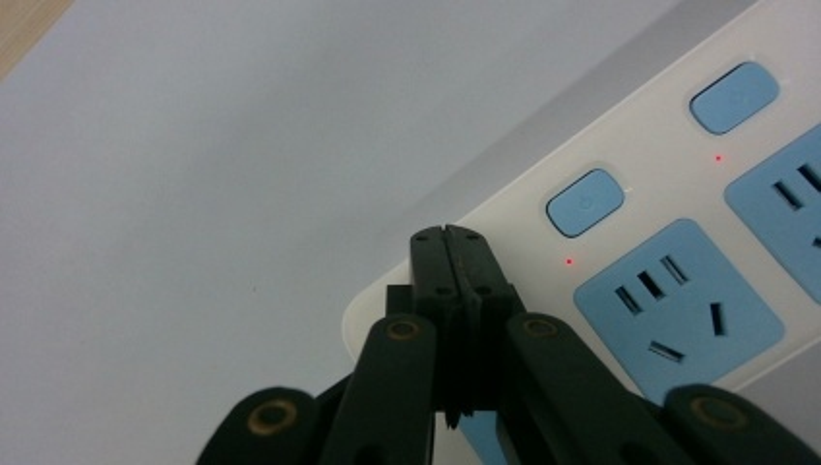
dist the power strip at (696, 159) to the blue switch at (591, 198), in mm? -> 26
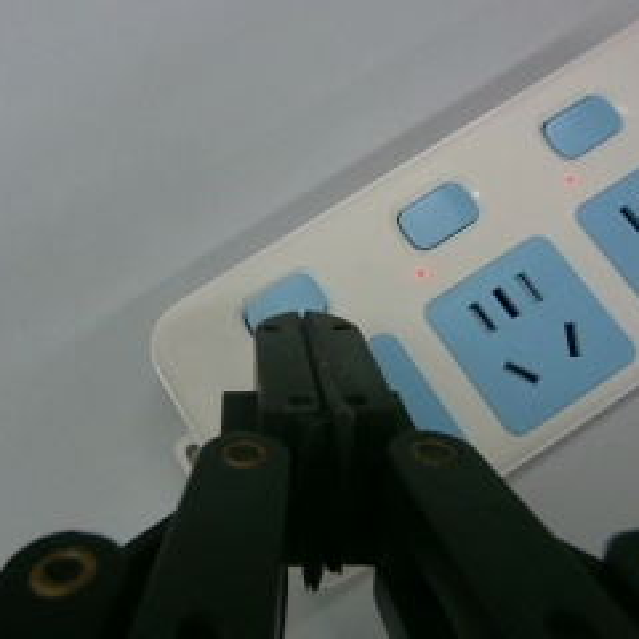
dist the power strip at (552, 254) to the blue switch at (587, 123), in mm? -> 35
